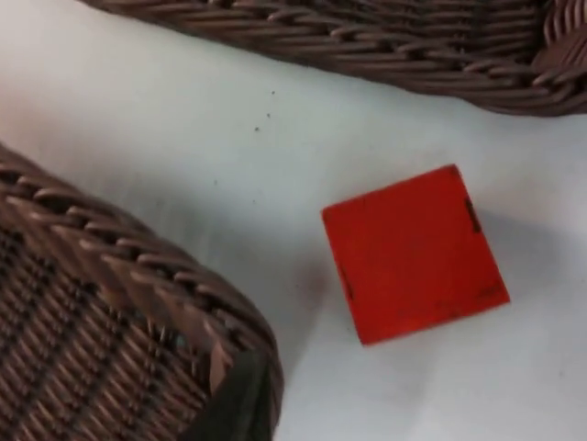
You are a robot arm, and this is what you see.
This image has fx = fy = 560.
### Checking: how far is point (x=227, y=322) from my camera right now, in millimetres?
approximately 175 millimetres

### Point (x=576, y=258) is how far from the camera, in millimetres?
approximately 221 millimetres

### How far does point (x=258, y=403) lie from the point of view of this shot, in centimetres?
approximately 9.2 centimetres

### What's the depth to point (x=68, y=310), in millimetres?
approximately 245 millimetres

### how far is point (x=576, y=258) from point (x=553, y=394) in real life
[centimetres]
approximately 5.3 centimetres

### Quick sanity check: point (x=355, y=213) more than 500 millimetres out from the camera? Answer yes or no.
no

